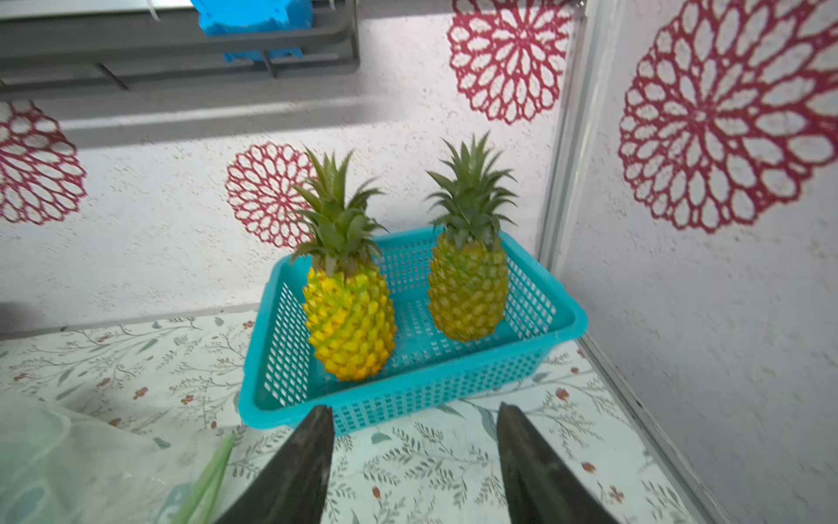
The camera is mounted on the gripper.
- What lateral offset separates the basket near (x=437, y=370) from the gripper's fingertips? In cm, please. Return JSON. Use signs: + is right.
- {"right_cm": 1.9}
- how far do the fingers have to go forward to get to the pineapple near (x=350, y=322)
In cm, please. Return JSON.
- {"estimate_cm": 19.7}
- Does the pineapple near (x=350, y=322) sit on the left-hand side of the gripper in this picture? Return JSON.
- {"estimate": true}
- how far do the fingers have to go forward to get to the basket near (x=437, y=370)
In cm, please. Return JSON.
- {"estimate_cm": 13.7}
